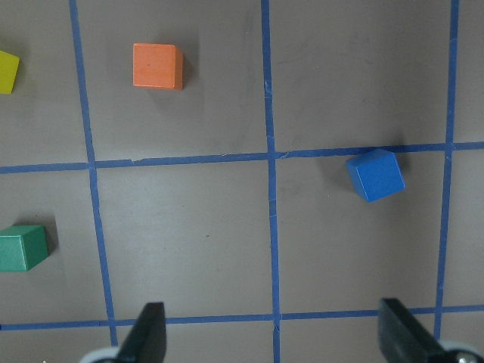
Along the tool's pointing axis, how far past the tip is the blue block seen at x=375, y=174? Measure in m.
0.269 meters
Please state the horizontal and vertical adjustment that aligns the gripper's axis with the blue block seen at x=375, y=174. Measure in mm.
right: 146 millimeters, up: 37 millimeters
